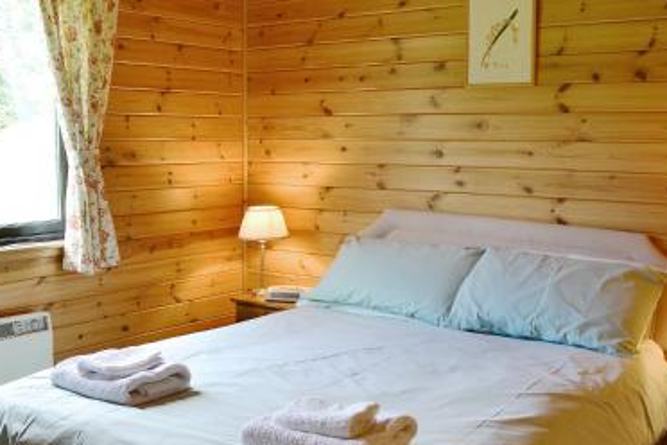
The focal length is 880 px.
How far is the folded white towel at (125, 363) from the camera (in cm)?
266.0
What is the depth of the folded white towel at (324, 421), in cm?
210.7
